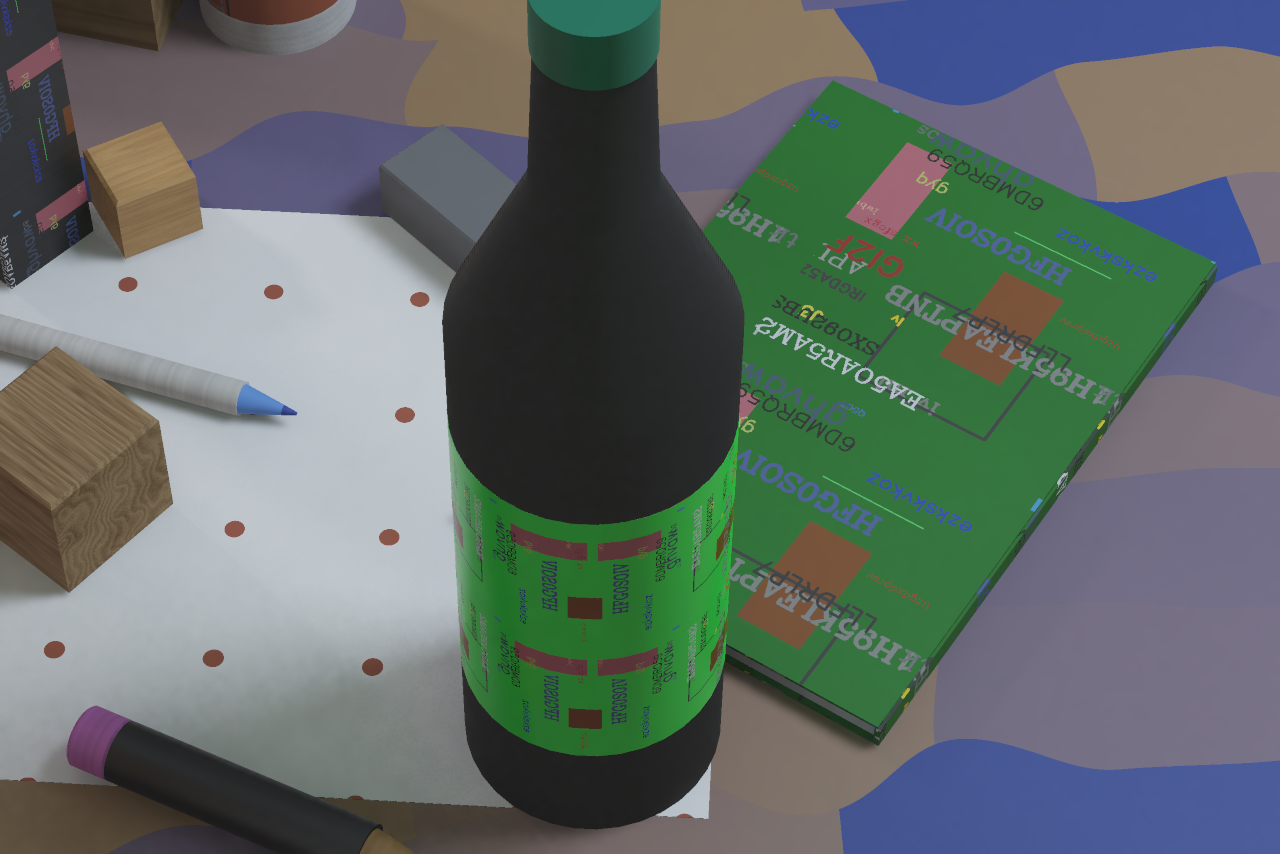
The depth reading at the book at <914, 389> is 102.4 centimetres.
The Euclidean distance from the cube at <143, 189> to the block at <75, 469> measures 12.7 centimetres.
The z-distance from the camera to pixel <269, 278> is 106.1 centimetres.
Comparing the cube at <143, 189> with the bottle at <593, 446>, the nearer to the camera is the bottle.
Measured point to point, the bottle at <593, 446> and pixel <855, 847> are 19.8 centimetres apart.
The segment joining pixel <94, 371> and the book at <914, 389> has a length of 26.1 centimetres.
